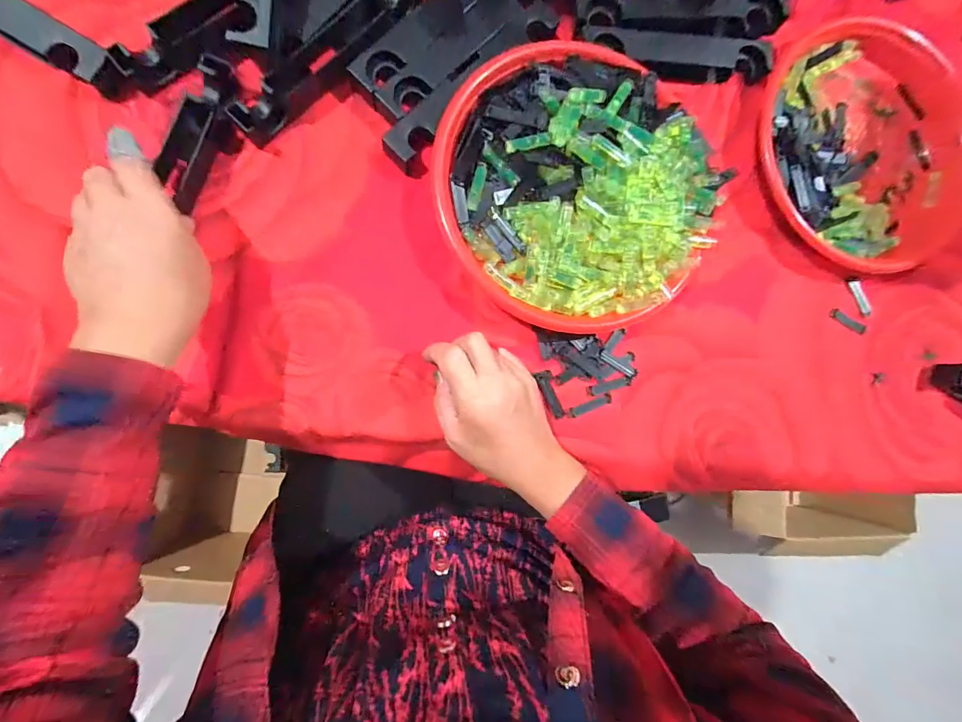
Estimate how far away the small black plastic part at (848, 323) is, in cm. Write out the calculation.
Opposite edges: (830, 312), (866, 331)
Actual span ≈ 4.3 cm
Apparent span = √((866 − 830)² + (331 − 312)²) = 41 px
Focal length ≈ 420 px
Distance from the camera = focal length × actual span ÷ apparent span = 420 × 4.3 ÷ 41 = 44.0 cm
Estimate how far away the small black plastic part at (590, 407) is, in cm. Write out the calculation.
Opposite edges: (568, 415), (611, 396)
Actual span ≈ 4.4 cm
Apparent span = √((611 − 568)² + (415 − 396)²) = 47 px
Distance from the camera = focal length × actual span ÷ apparent span = 420 × 4.4 ÷ 47 = 39.3 cm
